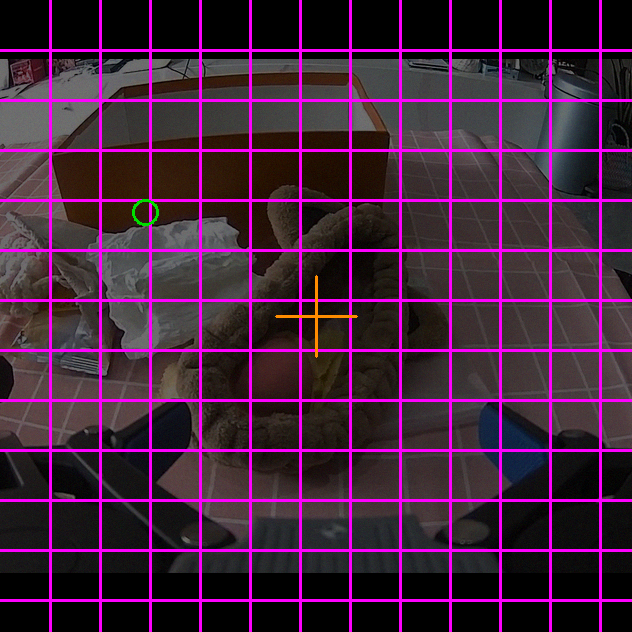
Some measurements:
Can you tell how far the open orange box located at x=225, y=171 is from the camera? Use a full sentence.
In camera coordinates, the open orange box located at x=225, y=171 has a depth of 355 millimeters.
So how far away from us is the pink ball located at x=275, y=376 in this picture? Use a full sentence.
The camera's distance to the pink ball located at x=275, y=376 comes out to 255 millimeters.
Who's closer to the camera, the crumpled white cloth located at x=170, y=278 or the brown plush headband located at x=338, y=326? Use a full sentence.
Depth-wise, of the crumpled white cloth located at x=170, y=278 and the brown plush headband located at x=338, y=326, the nearer is the crumpled white cloth.
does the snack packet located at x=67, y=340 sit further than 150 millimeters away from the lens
yes
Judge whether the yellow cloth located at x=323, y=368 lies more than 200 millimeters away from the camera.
yes
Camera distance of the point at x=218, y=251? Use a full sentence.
The point at x=218, y=251 is at a depth of 307 millimeters.
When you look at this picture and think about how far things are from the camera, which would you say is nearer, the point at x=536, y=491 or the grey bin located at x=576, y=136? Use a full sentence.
Out of the point at x=536, y=491 and the grey bin located at x=576, y=136, closest to the camera is the point at x=536, y=491.
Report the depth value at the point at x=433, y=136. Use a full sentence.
The z-distance from the camera to the point at x=433, y=136 is 632 millimeters.
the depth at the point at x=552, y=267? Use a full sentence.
Along the camera's viewing axis, the point at x=552, y=267 is 407 millimeters out.
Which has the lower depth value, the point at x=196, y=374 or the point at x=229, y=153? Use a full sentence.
In the depth comparison of the point at x=196, y=374 and the point at x=229, y=153, the closer one is the point at x=196, y=374.
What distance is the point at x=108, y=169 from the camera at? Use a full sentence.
The distance from the camera to the point at x=108, y=169 is 341 millimeters.
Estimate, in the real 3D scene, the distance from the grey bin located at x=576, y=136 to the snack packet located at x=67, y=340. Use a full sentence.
The direct distance between the grey bin located at x=576, y=136 and the snack packet located at x=67, y=340 works out to 1532 millimeters.
